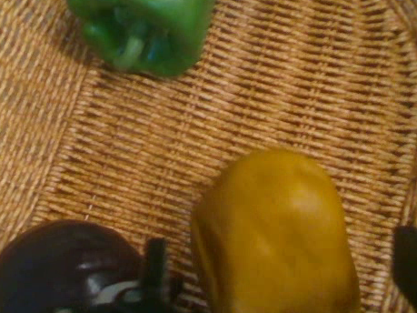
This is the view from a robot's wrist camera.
The z-distance from the camera to the spot at pixel x=56, y=102 is 280mm.
The z-distance from the camera to the spot at pixel x=113, y=59 is 272mm.
The z-distance from the camera to the dark purple round vegetable at x=54, y=285 is 174mm.
The z-distance from the camera to the spot at pixel x=309, y=8 is 293mm.
The z-distance from the camera to the yellow-orange bell pepper at x=278, y=243 is 188mm.
